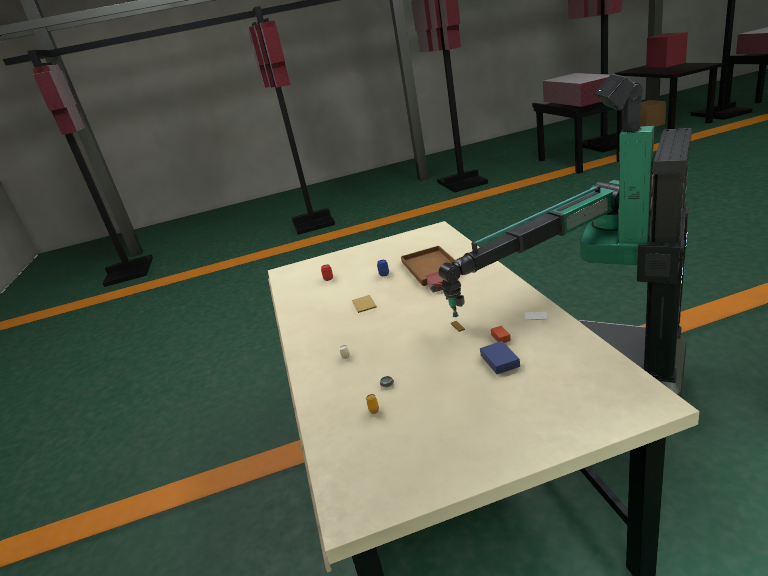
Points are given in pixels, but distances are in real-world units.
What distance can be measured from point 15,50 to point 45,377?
4.530 metres

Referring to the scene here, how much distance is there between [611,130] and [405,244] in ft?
18.808

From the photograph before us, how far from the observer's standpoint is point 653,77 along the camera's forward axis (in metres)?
6.678

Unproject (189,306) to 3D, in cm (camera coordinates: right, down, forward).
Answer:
(-174.1, 16.6, 469.6)

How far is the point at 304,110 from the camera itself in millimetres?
7383

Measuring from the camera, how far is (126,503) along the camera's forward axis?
8.720 feet

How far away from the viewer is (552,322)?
201.6 centimetres

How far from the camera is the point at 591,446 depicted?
1.445 meters

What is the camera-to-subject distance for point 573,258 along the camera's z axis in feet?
13.634

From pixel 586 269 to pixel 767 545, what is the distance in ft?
7.639

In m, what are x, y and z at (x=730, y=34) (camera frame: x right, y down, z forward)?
(4.389, -3.211, 6.647)

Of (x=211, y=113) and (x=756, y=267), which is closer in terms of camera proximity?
(x=756, y=267)

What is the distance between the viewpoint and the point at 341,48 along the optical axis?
7.199 metres

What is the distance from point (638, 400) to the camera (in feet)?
5.140

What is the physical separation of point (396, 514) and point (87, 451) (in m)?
2.527

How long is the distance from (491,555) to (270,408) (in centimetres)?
158.9

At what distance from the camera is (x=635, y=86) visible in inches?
73.76

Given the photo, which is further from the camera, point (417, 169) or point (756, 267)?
point (417, 169)

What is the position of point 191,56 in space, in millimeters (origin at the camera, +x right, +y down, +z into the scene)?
(-2479, -2981, 6756)

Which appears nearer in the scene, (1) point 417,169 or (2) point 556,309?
(2) point 556,309

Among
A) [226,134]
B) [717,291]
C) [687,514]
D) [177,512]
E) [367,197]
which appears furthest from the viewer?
[226,134]

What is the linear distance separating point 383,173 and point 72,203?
4.247 metres

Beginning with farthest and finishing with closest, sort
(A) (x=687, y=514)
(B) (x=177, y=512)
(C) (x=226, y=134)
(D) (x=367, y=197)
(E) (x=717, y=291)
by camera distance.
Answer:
(C) (x=226, y=134), (D) (x=367, y=197), (E) (x=717, y=291), (B) (x=177, y=512), (A) (x=687, y=514)
